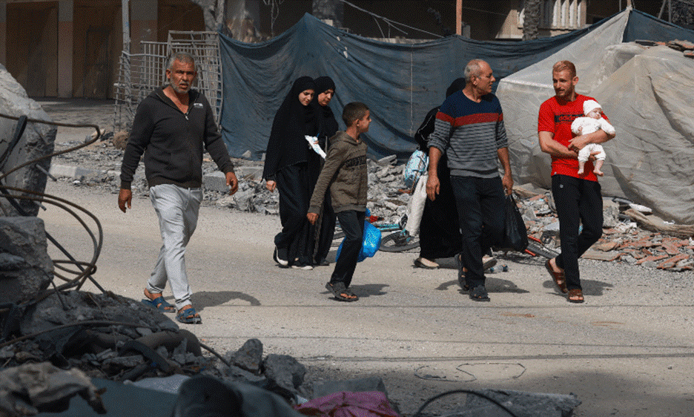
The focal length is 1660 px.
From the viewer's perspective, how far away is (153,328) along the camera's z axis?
8.84m

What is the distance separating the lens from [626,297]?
1431cm

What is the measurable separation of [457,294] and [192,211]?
309 centimetres

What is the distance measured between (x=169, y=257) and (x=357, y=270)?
4875mm

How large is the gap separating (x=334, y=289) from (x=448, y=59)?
14602 millimetres

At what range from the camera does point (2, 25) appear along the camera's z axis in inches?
2505

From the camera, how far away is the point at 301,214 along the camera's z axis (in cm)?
1637

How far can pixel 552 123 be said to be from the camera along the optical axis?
44.9ft

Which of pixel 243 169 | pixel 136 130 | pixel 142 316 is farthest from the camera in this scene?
pixel 243 169

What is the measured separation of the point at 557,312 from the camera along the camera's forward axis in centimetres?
1312

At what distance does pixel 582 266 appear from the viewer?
17.2 metres

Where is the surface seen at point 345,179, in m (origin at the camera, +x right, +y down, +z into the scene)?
(-0.01, -0.23, 13.62)

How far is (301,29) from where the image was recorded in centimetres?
3070

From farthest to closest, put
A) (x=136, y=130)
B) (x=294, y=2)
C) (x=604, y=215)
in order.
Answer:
(x=294, y=2), (x=604, y=215), (x=136, y=130)

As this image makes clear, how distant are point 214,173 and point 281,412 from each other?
807 inches

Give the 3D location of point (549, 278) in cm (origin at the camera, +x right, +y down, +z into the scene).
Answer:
(196, 68, 1606)

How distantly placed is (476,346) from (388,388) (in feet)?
6.56

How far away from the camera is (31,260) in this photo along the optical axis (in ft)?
27.6

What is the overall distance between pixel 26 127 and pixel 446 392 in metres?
3.52

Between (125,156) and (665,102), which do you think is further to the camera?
(665,102)

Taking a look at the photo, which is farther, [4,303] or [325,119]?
[325,119]

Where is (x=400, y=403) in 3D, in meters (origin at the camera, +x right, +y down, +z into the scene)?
(0.27, 0.98, 8.36)

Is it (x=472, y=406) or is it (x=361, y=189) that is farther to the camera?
(x=361, y=189)
